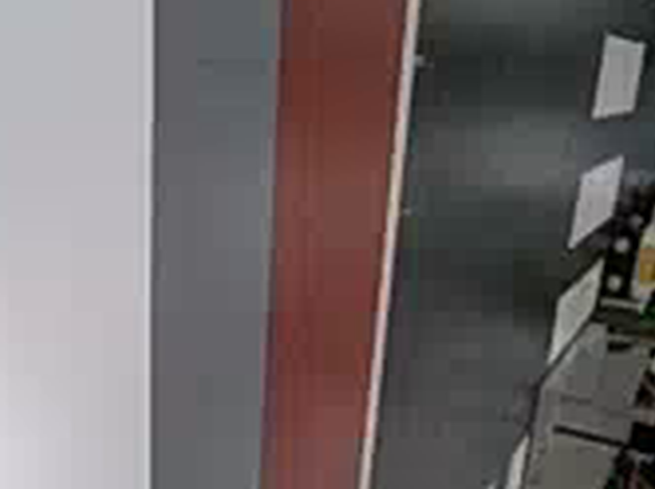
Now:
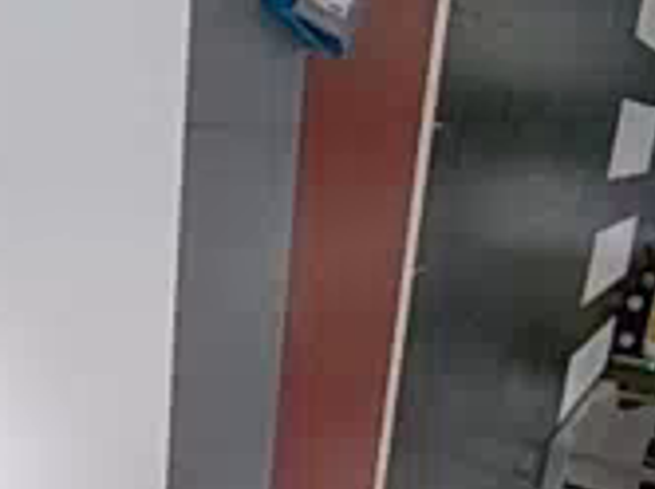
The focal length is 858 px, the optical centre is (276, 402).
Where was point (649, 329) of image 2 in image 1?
[636, 271]
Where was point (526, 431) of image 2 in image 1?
[516, 376]
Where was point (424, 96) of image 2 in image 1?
[404, 29]
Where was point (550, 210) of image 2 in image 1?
[534, 152]
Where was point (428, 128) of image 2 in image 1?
[409, 63]
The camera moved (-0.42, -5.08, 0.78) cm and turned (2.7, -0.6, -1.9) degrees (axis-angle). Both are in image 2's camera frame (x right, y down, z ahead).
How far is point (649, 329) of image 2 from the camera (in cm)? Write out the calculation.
In image 1: (636, 271)
Lens distortion: small
With the camera's turn undone = (636, 271) rotated by (-2.7, 0.6, 1.9) degrees = (648, 324)
Disparity in y = 324 - 329 = -5 px, too small to triangulate
Depth by eye ≈ 807.5 cm
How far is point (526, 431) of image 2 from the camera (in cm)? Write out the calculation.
In image 1: (516, 376)
Lens distortion: small
With the camera's turn undone = (516, 376) rotated by (-2.7, 0.6, 1.9) degrees = (526, 425)
Disparity in y = 425 - 431 = -6 px, too small to triangulate
Depth by eye ≈ 577.9 cm
